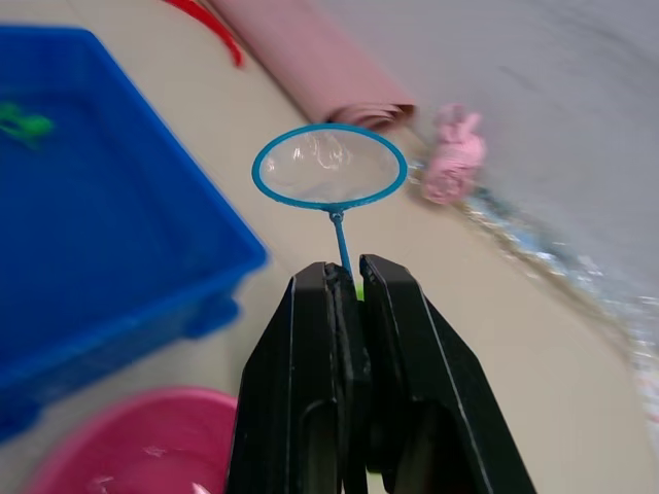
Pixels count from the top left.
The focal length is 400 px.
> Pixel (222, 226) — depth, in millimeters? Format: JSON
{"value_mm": 279}
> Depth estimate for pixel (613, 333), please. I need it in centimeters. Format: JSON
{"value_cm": 55.9}
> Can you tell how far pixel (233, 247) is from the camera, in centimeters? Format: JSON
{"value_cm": 27.6}
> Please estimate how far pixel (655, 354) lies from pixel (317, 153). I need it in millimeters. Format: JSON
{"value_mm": 625}
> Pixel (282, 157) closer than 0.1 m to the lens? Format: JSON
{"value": false}
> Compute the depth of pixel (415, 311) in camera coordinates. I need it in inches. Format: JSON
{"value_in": 2.7}
